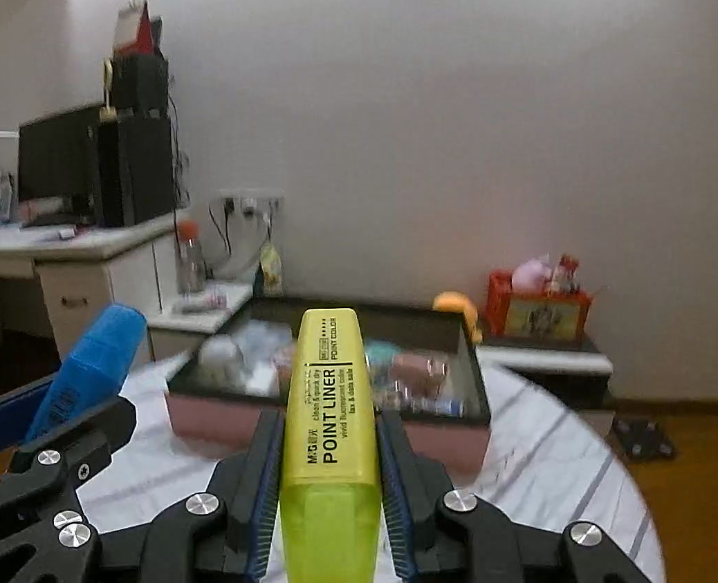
**Question:** From where this photo was taken, how far away is pixel <541, 318>? Reply in plain English.
**Answer:** It's 1.27 m away.

**Question:** What is the depth value of pixel <595, 351>? Reply in plain English.
**Answer:** About 1.23 m.

**Question:** Estimate the camera's range to pixel <120, 575>. Reply in plain English.
**Answer:** 0.06 m from the camera.

**Question:** How far are pixel <120, 575> and pixel <568, 391> from each other? Reply in plain English.
**Answer:** Just about 1.35 m.

**Question:** Is the distance from the camera to pixel <568, 391> smaller than the distance from the camera to pixel <613, 301>?
**Answer:** Yes.

**Question:** Compute the depth of pixel <137, 121> in camera coordinates. Reply in plain English.
**Answer:** Estimated at 1.15 m.

